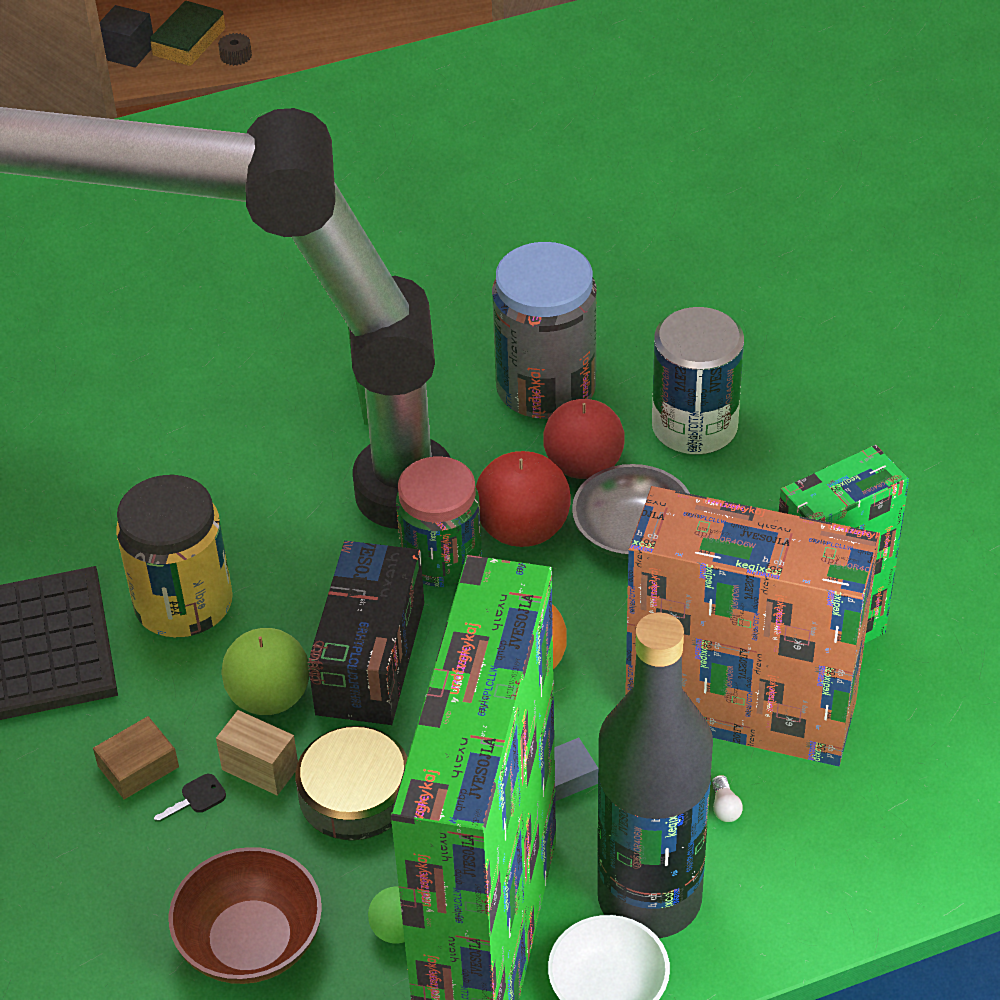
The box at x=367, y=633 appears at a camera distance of 1.7 m.
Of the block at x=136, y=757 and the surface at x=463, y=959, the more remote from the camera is the block at x=136, y=757.
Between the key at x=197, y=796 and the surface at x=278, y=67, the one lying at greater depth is the surface at x=278, y=67.
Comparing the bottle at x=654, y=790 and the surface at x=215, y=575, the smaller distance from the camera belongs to the bottle at x=654, y=790.
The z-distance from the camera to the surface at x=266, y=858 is 1.7 m.
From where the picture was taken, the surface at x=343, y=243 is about 1.7 m away.
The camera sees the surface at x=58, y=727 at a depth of 1.8 m.
